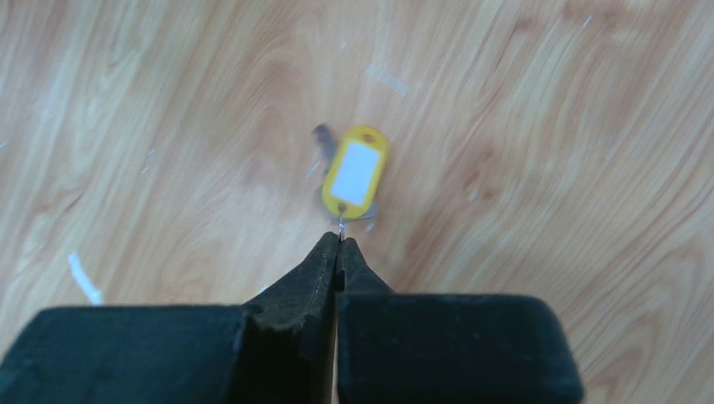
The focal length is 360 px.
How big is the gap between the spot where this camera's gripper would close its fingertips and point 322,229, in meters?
0.033

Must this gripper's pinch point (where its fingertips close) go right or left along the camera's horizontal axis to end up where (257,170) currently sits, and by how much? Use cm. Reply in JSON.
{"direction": "left", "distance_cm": 4.2}

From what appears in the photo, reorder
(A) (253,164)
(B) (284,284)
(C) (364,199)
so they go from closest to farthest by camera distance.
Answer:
(B) (284,284)
(C) (364,199)
(A) (253,164)

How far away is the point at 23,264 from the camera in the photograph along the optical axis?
20.2cm

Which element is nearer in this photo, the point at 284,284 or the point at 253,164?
the point at 284,284

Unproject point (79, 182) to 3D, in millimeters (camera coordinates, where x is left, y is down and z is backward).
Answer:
(148, -10, -193)

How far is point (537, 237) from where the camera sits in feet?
0.558

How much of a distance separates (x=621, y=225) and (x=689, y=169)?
37 millimetres

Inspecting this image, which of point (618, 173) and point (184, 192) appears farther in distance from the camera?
point (184, 192)

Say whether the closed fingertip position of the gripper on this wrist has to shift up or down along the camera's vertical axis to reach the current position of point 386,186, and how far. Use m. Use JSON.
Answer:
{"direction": "up", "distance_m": 0.025}

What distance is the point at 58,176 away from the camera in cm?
19.4

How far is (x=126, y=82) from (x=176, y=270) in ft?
0.333

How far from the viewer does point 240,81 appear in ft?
0.585

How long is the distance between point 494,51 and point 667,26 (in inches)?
2.86

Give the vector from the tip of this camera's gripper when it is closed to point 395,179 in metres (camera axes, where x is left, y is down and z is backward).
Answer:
(-0.026, -0.028, -0.025)

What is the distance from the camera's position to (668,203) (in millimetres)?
162

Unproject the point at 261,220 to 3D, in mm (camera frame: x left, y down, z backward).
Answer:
(47, 11, -184)

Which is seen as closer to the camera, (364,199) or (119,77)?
(364,199)

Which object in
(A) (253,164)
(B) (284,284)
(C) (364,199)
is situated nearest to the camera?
(B) (284,284)

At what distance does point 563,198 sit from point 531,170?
20 mm

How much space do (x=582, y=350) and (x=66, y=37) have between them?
30.4cm

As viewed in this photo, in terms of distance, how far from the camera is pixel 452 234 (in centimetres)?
17.4

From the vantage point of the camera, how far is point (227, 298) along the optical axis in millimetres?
190

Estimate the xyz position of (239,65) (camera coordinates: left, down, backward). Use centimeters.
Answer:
(5.6, -6.7, -17.8)

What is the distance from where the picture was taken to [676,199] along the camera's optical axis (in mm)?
162

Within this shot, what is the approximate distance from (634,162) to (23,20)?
311 millimetres

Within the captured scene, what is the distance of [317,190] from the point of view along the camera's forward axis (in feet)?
0.589
